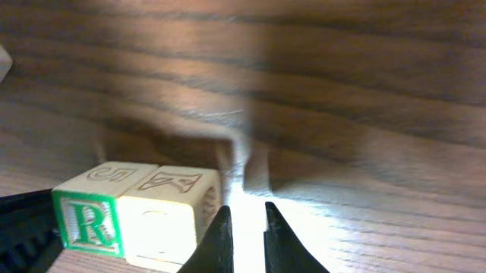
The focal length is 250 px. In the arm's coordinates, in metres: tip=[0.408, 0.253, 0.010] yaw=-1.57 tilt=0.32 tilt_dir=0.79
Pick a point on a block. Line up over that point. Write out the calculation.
Block: pixel (85, 196)
Going straight down, the gripper lands at: (249, 205)
Error right in the image ≈ -0.057 m
Error up in the image ≈ 0.011 m
Image right, in the arm's axes = (cos(yaw), sin(yaw)) = (cos(-1.57), sin(-1.57)) = (0.001, -1.000)
Image up, in the arm's axes = (-sin(yaw), cos(yaw)) = (1.000, 0.001)
Move = error right × image right + error up × image up = -0.057 × (0.001, -1.000) + 0.011 × (1.000, 0.001) = (0.011, 0.057) m
New position = tip + move = (0.408, 0.253) + (0.011, 0.057) = (0.419, 0.310) m
Length of the move = √(0.011² + 0.057²) = 0.058 m
Lined up before the move (within 0.02 m)? 0.058 ≥ 0.02, so no
